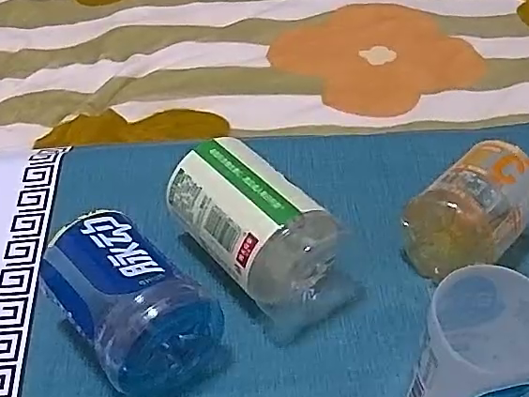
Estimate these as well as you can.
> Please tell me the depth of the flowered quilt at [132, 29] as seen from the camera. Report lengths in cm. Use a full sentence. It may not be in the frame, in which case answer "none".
The flowered quilt at [132, 29] is at a depth of 98.6cm.
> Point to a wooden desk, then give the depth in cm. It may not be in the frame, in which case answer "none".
none
